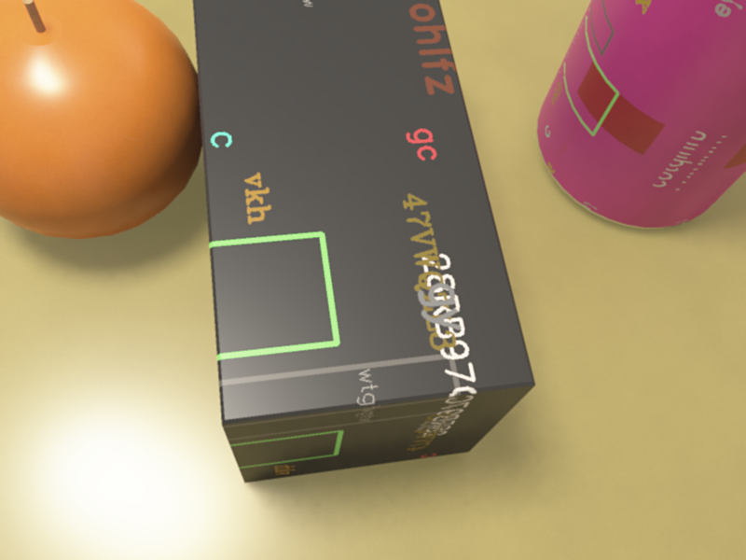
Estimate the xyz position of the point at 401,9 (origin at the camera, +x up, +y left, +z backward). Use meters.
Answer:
(0.076, -0.008, -0.206)

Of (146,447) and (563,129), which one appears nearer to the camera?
(146,447)

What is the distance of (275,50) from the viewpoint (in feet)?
0.642

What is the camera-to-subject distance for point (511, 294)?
0.172 metres

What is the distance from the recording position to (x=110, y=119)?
0.195m

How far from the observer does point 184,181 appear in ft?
0.746

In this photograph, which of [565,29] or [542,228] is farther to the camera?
[565,29]

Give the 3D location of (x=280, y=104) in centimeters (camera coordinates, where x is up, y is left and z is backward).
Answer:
(4.5, 2.4, -18.9)

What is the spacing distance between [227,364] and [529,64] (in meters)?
0.198

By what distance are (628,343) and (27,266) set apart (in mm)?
202

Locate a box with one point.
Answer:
[349, 238]

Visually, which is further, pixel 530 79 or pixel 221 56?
pixel 530 79

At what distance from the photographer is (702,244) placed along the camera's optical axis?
26.9 cm

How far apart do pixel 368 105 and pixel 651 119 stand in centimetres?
8.8

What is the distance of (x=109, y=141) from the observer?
7.74 inches

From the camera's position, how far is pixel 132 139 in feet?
0.657

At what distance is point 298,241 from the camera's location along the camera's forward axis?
17.2 cm

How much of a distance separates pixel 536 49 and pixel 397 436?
0.185 meters
